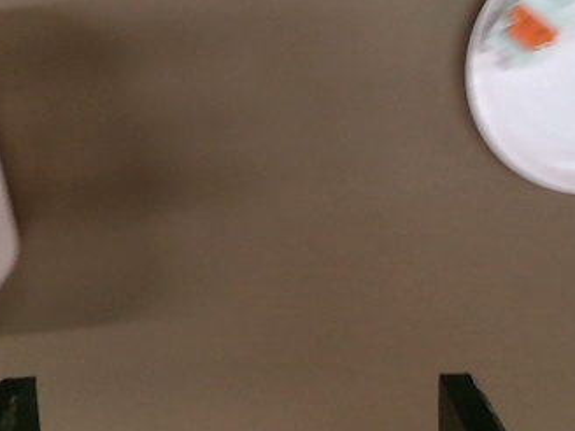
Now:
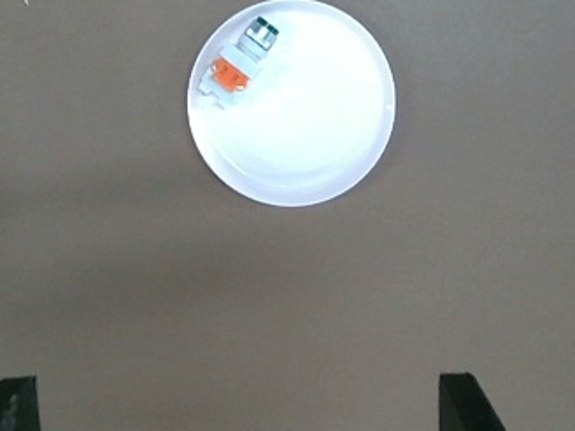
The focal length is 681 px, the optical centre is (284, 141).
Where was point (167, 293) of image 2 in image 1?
[424, 293]
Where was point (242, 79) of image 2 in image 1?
[549, 34]
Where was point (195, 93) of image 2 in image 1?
[477, 51]
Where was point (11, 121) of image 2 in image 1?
[234, 87]
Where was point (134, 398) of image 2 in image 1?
[377, 407]
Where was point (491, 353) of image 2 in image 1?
out of view
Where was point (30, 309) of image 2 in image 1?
[256, 309]
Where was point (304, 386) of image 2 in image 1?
out of view
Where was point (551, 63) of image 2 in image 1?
out of view
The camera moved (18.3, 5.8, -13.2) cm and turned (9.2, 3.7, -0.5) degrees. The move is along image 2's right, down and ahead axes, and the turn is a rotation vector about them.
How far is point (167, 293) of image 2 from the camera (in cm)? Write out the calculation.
Match in image 1: (424, 293)
Lens distortion: small
Without the rotation = (424, 293) rotated by (-9.2, -3.7, 0.5) degrees = (383, 412)
Parallax in x = 383 − 167 = 216 px
Pixels from centre = 383 − 284 = 99 px
Depth = (focal length × move right − pixels from centre × move ahead) / parallax = (681 × 18.3 − 99 × (-13.2)) / 216 = (12462.3 − (-1306.8)) / 216 = 13769.1 / 216 = 63.7 cm
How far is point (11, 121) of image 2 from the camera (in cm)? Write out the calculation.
Match in image 1: (234, 87)
Lens distortion: small
Without the rotation = (234, 87) rotated by (-9.2, -3.7, 0.5) degrees = (189, 196)
Parallax in x = 189 − 11 = 178 px
Pixels from centre = 189 − 284 = -95 px
Depth = (focal length × move right − pixels from centre × move ahead) / parallax = (681 × 18.3 − (-95) × (-13.2)) / 178 = (12462.3 − 1254) / 178 = 11208.3 / 178 = 63.0 cm
